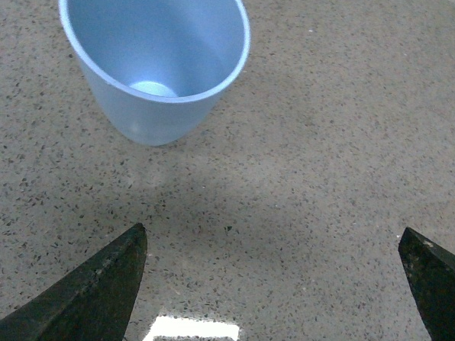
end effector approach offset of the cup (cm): 13.8
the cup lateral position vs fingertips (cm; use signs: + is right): -6.6
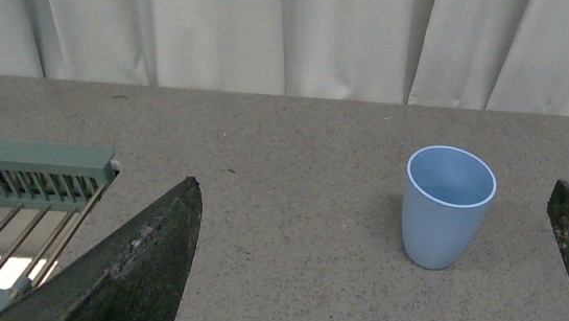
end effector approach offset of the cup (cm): 24.9
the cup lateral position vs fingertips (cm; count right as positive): 10.9
